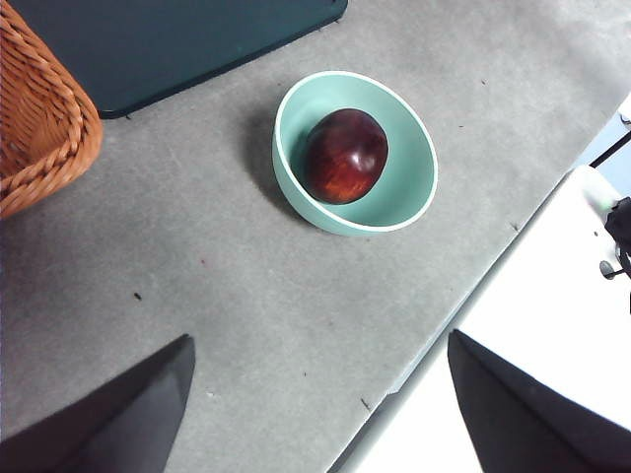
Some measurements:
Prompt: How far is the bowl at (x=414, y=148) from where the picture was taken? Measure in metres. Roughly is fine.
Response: Estimated at 0.34 metres.

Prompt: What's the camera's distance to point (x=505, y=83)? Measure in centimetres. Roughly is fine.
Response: Its depth is about 48 centimetres.

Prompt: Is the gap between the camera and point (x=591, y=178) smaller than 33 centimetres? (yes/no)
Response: No

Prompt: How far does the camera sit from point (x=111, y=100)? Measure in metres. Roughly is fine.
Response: 0.30 metres or so.

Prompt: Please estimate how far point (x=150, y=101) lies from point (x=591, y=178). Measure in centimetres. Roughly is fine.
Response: I get 44 centimetres.

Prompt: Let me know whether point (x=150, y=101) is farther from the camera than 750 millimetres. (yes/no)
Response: No

